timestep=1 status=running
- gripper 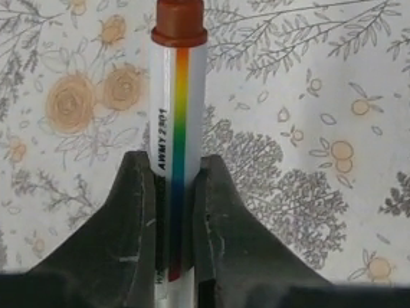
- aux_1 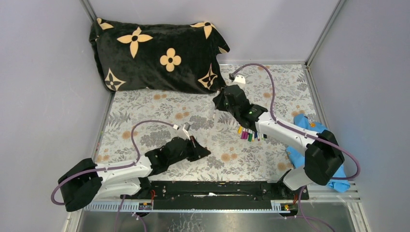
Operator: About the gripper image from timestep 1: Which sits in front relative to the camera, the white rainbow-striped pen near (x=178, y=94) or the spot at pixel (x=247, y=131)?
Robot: white rainbow-striped pen near (x=178, y=94)
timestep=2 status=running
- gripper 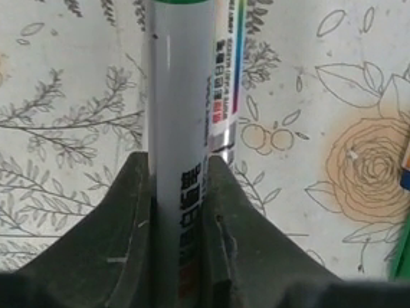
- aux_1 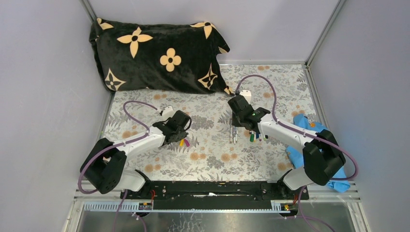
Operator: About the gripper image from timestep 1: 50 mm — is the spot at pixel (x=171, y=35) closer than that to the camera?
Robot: No
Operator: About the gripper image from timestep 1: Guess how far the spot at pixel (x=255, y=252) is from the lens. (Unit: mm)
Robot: 89
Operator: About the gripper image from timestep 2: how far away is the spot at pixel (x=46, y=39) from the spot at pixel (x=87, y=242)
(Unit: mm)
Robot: 153
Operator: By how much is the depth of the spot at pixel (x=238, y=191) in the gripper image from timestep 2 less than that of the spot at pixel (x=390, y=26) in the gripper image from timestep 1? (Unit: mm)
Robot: 200
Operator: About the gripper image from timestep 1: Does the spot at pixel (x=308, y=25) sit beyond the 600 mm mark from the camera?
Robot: No
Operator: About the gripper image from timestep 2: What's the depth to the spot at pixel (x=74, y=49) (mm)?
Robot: 228
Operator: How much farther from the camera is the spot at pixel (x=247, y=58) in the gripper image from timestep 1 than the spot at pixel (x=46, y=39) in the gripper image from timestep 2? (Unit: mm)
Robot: 122
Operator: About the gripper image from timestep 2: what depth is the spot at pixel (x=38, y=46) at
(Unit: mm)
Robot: 228
